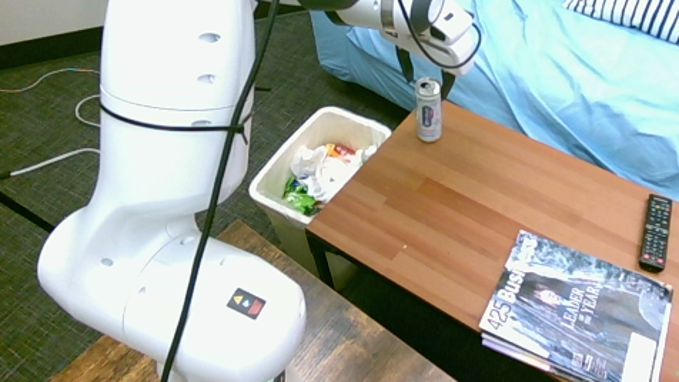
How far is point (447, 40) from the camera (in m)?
0.929
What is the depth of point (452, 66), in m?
0.987
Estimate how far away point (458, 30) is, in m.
0.929
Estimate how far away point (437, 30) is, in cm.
92.9
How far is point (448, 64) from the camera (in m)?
0.993
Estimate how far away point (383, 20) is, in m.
0.834
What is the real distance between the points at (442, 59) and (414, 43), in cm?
6.6
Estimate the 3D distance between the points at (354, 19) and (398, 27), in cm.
6.9
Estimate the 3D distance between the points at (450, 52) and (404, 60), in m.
0.146
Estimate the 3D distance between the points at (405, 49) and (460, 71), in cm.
13.6
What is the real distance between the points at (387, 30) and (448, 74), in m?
0.206
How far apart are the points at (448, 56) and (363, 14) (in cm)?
19.9
